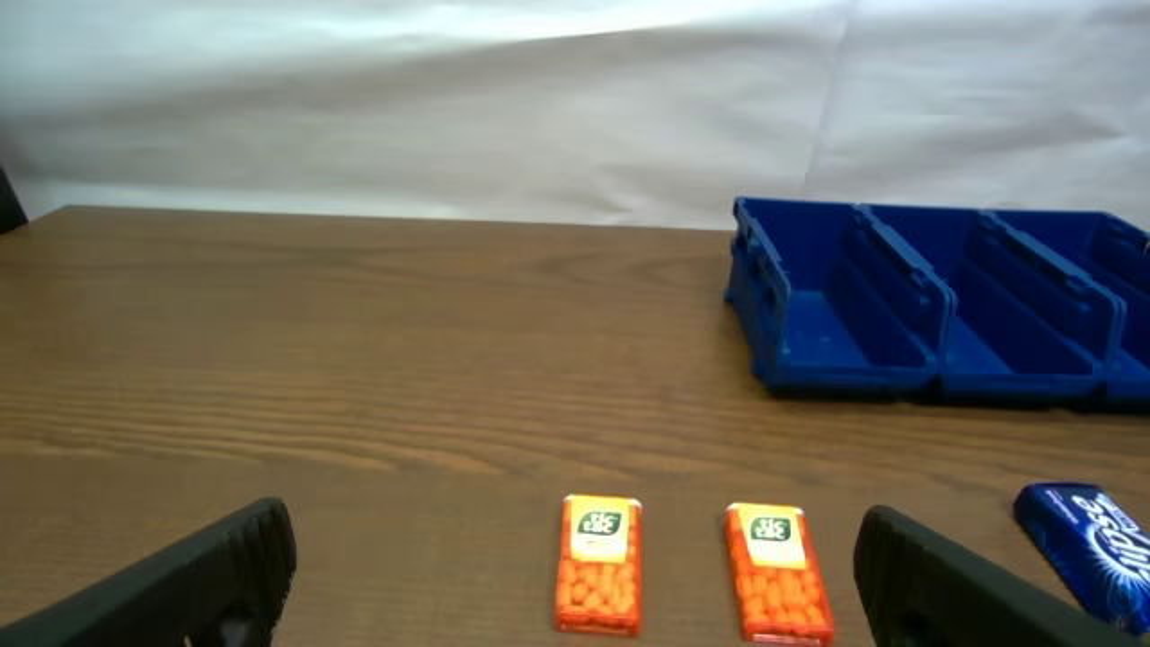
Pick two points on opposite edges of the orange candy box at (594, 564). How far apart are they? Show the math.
Actual size ≈ 3.5 cm
Edge pixels: (560, 562), (639, 568)
Size in pixels = sqrt((639 - 560)^2 + (568 - 562)^2) = 79 px
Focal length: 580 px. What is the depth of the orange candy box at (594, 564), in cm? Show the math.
Distance from the camera = focal length * actual size / size in pixels = 580 * 3.5 / 79 = 25.7 cm
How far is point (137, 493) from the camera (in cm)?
29.9
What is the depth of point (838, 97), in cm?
51.8
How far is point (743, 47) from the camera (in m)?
0.499
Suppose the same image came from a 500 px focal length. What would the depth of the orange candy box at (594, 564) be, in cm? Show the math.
Distance from the camera = focal length * actual size / size in pixels = 500 * 3.5 / 79 = 22.2 cm
